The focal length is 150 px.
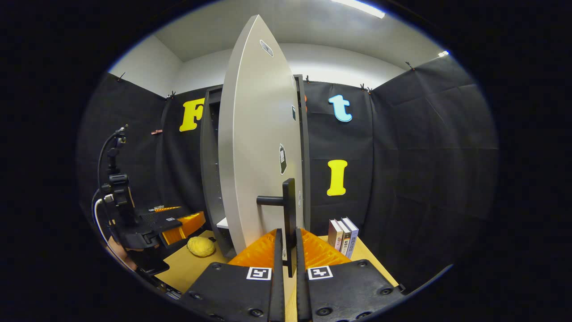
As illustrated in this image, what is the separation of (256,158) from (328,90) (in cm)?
110.8

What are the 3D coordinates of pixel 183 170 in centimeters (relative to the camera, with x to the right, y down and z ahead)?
(-74.1, 4.6, 83.6)

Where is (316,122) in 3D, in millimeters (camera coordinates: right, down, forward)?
(204, -336, 955)

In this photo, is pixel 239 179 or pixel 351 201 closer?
pixel 239 179

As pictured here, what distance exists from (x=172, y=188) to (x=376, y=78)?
2187 mm

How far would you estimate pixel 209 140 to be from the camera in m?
0.479

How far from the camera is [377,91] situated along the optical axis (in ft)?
2.829

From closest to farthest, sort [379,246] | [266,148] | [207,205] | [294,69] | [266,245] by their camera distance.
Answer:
[266,245] → [266,148] → [207,205] → [379,246] → [294,69]

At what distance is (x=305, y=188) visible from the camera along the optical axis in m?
0.416

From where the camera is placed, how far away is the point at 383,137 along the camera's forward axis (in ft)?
2.840

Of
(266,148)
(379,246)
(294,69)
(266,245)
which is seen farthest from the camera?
(294,69)

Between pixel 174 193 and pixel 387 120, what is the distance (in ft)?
5.520

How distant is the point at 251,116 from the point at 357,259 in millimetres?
787

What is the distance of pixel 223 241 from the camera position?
46.7 cm

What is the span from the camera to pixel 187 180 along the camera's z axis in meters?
0.844

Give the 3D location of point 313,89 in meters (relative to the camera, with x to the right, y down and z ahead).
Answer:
(0.204, -0.661, 0.959)

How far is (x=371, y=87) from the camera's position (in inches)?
39.74

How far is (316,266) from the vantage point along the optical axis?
0.065 metres

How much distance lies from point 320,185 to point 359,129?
56.3 centimetres

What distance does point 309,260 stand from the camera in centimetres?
7.4

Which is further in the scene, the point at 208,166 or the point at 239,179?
the point at 208,166

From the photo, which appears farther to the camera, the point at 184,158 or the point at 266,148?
the point at 184,158

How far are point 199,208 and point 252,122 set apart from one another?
1.039 meters
